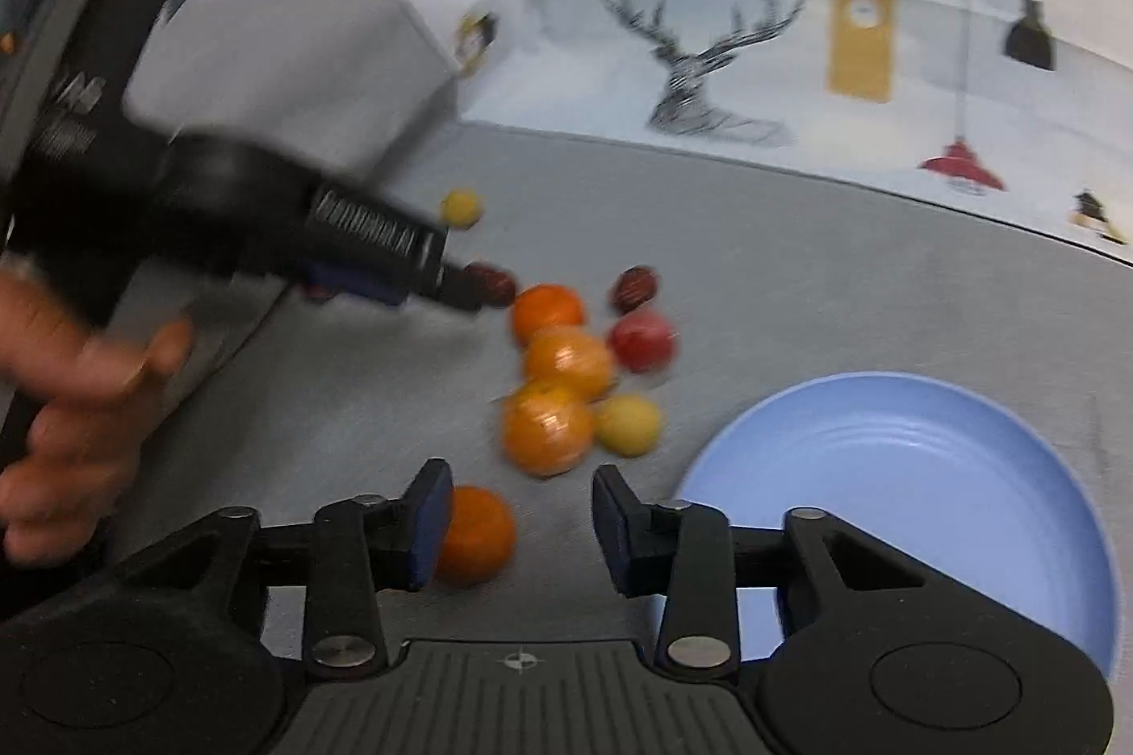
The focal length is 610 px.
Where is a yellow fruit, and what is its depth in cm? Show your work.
Pixel: (629, 422)
Endpoints: (595, 425), (662, 425)
Span in pixels = 662 - 595 = 67 px
True span ≈ 2.8 cm
Distance from the camera = focal length × true span / span in pixels = 610 × 2.8 / 67 = 25.5 cm
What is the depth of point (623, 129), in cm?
47.9
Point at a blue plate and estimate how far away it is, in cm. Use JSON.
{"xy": [920, 462], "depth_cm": 22.0}
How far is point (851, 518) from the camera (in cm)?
21.1
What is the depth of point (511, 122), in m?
0.508
